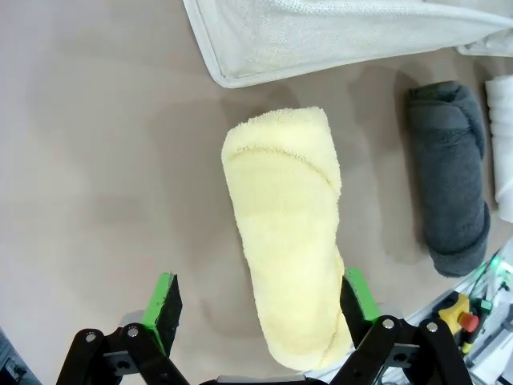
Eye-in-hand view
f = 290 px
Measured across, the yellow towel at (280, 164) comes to 2.6 inches.
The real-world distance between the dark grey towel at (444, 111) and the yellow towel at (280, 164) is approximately 6.4 inches.
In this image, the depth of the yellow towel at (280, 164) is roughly 6.8 inches.
